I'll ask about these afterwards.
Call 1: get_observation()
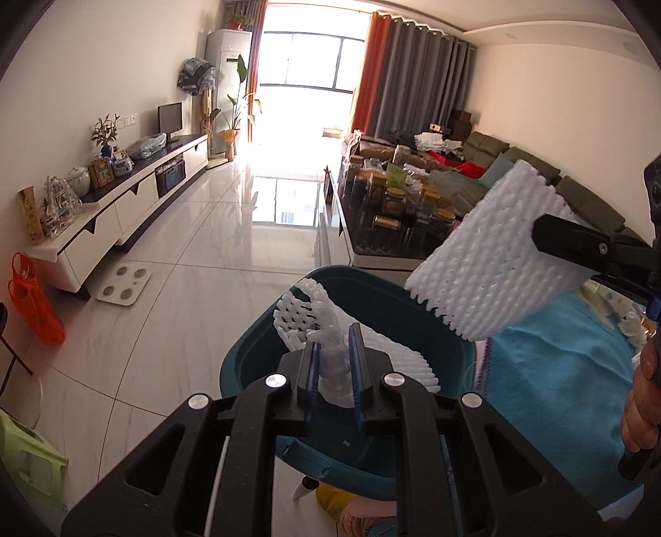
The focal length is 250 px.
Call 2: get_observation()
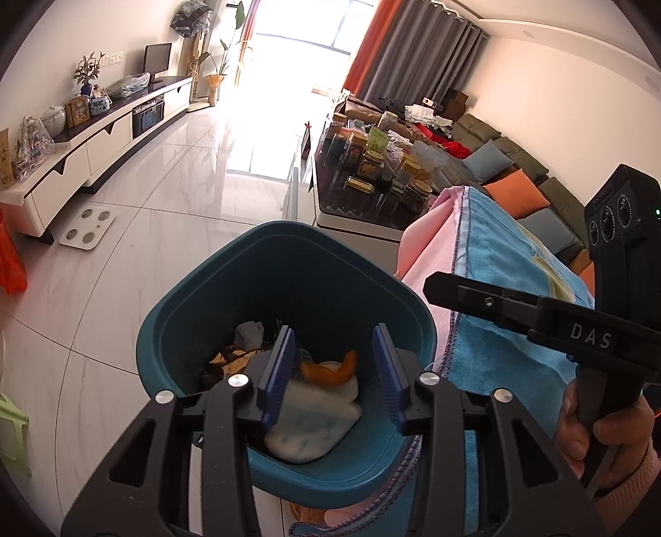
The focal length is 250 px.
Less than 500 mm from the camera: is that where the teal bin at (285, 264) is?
Yep
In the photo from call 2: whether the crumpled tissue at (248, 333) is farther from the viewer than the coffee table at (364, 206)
Nope
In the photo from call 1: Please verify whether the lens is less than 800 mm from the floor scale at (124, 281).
Nope
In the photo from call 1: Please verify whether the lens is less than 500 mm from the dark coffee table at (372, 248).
Nope
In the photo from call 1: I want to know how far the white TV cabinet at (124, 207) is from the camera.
It's 1104 mm away.
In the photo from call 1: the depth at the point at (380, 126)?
Approximately 3149 mm.
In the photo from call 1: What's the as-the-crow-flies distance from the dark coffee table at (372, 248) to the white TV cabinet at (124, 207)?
Around 1435 mm.
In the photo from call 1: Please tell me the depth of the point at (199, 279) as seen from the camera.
It's roughly 1163 mm from the lens.
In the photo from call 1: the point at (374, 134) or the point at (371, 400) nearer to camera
The point at (371, 400) is closer.
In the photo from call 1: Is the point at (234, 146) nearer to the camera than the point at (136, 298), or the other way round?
Going with the point at (136, 298).
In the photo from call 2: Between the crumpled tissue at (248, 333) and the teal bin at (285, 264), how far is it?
It's about 101 mm.
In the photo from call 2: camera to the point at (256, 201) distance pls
I'd estimate 1368 mm.
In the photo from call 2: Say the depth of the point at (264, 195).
The camera is 1435 mm from the point at (264, 195).
